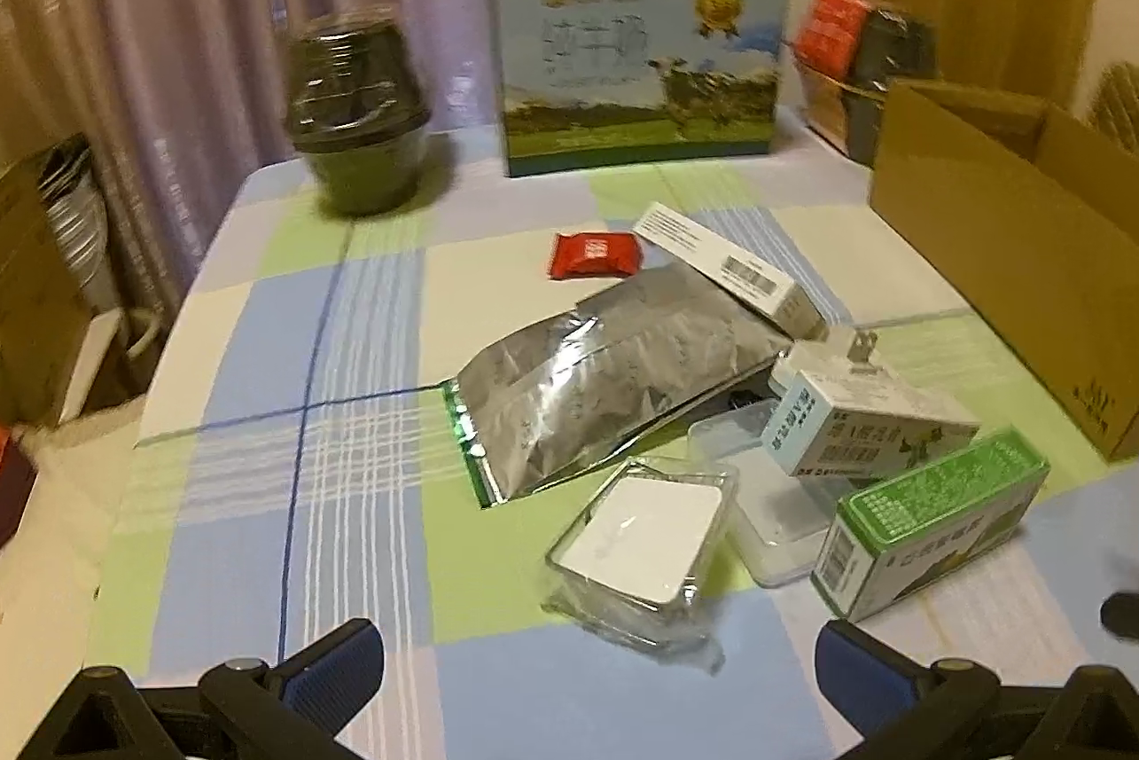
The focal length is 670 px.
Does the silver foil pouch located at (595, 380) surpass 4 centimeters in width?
Yes.
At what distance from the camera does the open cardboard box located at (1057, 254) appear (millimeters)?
333 millimeters from the camera.
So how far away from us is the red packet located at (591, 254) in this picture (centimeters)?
Estimated at 45.0 centimeters.
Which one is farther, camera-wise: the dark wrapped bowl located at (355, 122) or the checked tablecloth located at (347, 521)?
The dark wrapped bowl, it's more distant.
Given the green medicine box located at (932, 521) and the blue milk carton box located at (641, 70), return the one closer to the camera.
The green medicine box is closest.
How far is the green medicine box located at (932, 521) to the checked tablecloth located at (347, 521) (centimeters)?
Approximately 27.1 centimeters.
